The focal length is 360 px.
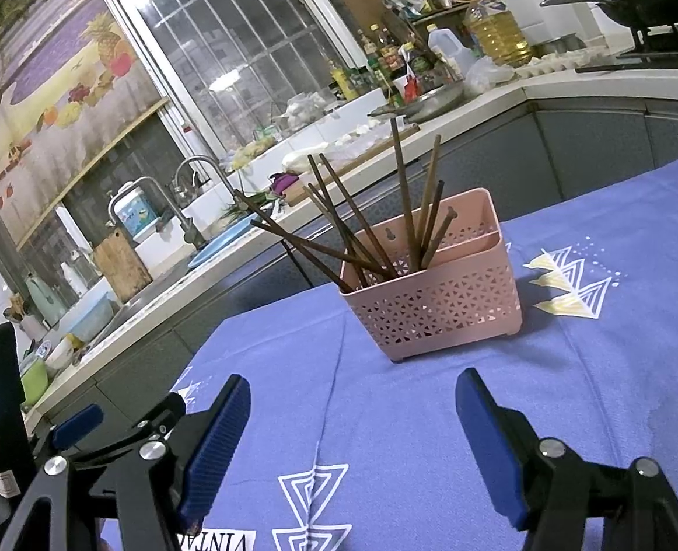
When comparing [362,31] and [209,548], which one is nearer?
[209,548]

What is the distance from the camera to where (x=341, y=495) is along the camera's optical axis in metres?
0.275

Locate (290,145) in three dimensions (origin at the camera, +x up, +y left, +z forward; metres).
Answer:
(0.472, 0.177, 1.240)

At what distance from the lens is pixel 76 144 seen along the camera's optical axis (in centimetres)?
113.5

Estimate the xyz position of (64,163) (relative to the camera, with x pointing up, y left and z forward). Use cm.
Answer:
(48.8, 117.4, 114.5)

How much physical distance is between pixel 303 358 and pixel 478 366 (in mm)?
248

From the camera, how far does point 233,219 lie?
1203 mm

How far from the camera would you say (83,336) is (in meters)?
1.112

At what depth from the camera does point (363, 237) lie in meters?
0.399

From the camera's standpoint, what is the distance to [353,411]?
354mm

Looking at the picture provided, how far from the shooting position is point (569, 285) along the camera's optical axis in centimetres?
32.4

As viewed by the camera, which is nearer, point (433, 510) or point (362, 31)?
point (433, 510)

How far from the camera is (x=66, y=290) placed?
1308 mm

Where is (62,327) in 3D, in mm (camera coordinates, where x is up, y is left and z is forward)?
(-224, 1272, 1276)

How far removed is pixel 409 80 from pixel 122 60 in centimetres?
114.8

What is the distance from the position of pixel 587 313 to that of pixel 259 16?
1.625 metres

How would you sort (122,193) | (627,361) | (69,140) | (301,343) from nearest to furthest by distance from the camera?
(627,361) < (301,343) < (122,193) < (69,140)

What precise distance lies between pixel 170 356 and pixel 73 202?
3.155ft

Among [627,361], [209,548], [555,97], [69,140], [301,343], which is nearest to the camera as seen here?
[627,361]

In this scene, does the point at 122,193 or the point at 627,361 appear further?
the point at 122,193

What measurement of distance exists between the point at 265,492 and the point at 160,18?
175.7 cm

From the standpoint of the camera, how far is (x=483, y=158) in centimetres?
82.7

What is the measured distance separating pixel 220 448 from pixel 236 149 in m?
1.461
